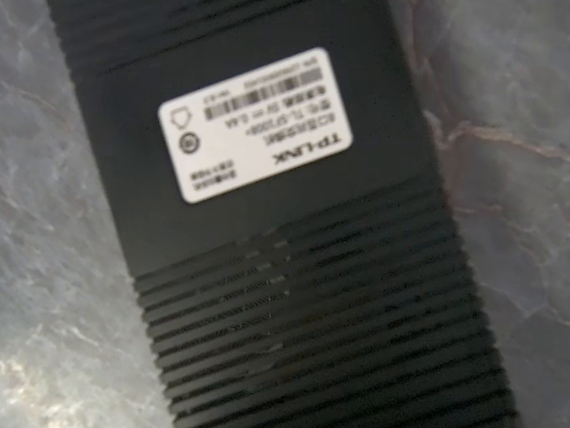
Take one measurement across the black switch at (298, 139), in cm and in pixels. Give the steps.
Actual size: about 6.5 cm
Edge pixels: (108, 198), (418, 103)
Size in the image = sqrt((418 - 108)^2 + (198 - 103)^2) = 324 px
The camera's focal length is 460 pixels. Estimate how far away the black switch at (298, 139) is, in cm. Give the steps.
Depth = focal length * actual size / size in the image = 460 * 6.5 / 324 = 9.2 cm
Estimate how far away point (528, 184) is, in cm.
11.6
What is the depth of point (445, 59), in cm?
11.7
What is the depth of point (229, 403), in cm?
9.2
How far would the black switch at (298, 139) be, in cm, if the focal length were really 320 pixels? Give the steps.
Depth = focal length * actual size / size in the image = 320 * 6.5 / 324 = 6.4 cm
